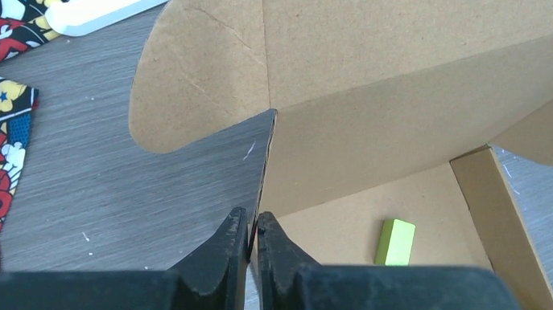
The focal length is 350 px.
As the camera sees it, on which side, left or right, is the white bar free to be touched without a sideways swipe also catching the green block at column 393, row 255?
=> Left
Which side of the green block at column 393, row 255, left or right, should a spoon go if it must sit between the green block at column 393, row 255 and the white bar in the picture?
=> Left
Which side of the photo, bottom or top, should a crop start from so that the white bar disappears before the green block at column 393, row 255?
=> Top
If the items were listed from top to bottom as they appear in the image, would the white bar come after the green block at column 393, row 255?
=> No
